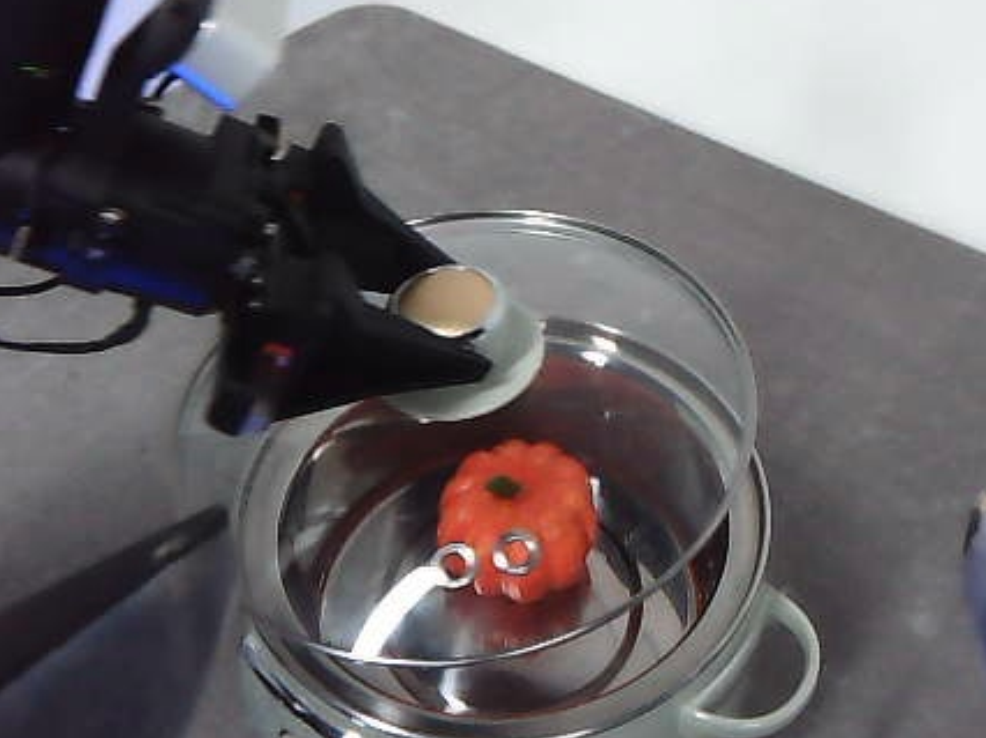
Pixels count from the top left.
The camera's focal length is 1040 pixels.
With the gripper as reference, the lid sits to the right.
